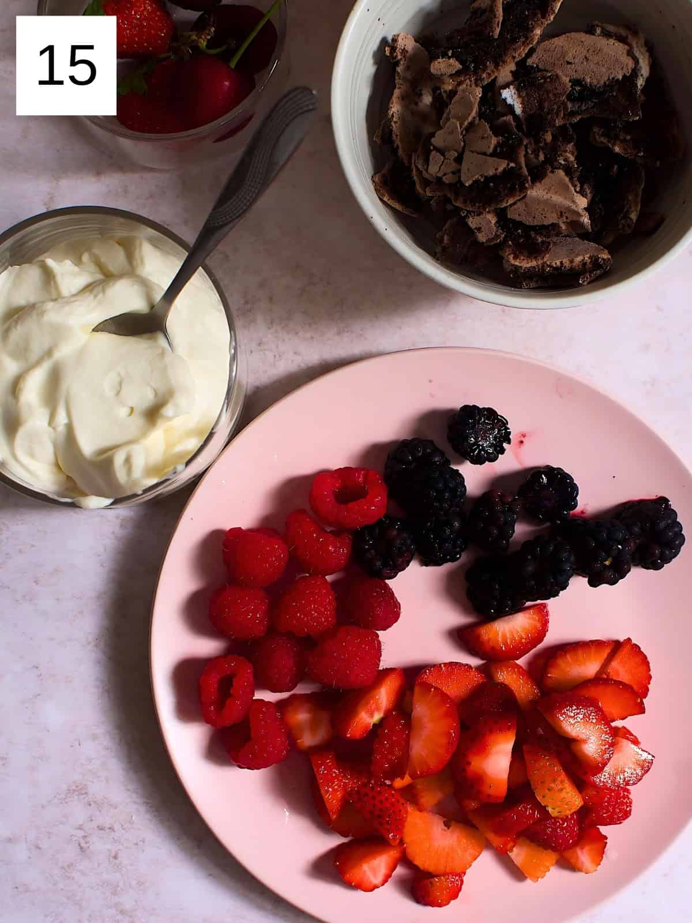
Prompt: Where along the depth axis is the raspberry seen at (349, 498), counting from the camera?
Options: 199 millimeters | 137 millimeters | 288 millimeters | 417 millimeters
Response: 417 millimeters

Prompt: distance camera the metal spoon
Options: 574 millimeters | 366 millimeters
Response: 366 millimeters

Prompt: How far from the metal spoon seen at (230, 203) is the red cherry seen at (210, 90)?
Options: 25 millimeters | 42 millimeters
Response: 42 millimeters

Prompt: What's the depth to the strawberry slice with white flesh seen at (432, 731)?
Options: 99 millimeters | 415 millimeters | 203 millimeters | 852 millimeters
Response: 415 millimeters

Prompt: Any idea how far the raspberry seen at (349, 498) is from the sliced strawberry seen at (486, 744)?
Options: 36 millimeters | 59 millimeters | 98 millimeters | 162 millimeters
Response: 98 millimeters

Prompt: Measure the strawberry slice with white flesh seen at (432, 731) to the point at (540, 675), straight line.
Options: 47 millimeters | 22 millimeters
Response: 47 millimeters

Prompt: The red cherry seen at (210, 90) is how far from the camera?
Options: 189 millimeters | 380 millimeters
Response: 380 millimeters

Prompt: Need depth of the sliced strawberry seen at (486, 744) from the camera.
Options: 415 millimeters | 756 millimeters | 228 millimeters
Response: 415 millimeters

